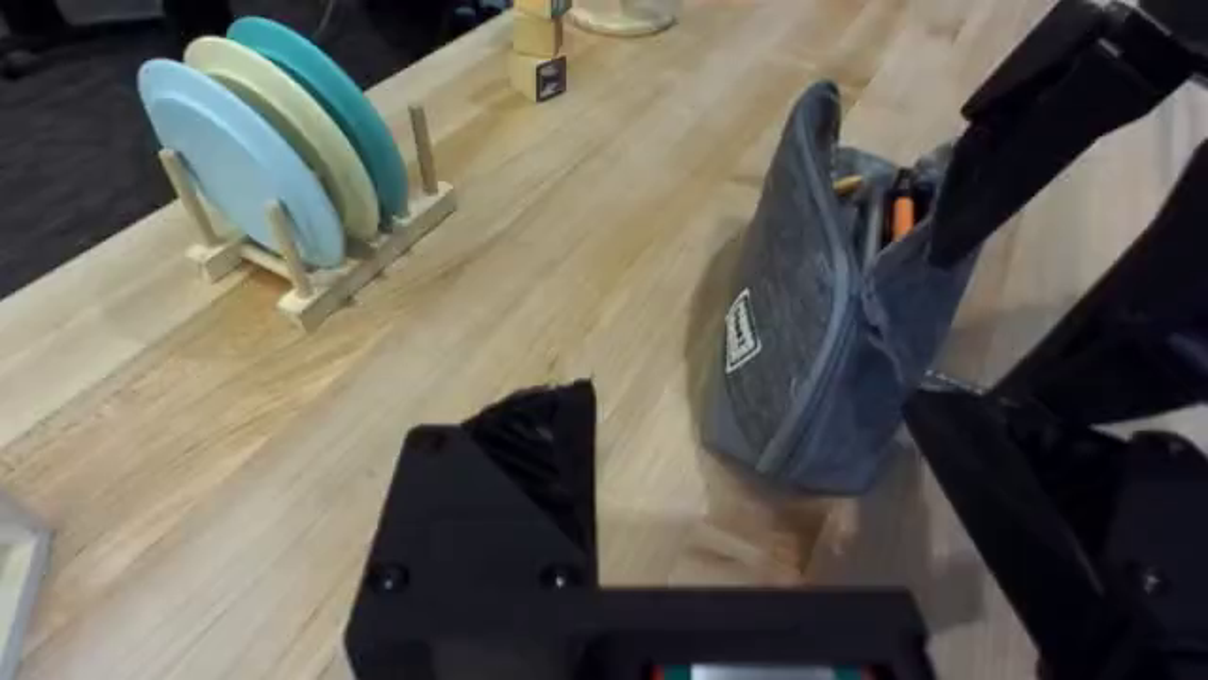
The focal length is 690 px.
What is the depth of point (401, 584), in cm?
10.6
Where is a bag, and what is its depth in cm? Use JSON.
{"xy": [837, 323], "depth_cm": 25.8}
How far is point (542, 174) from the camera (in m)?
0.45
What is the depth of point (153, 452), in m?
0.30
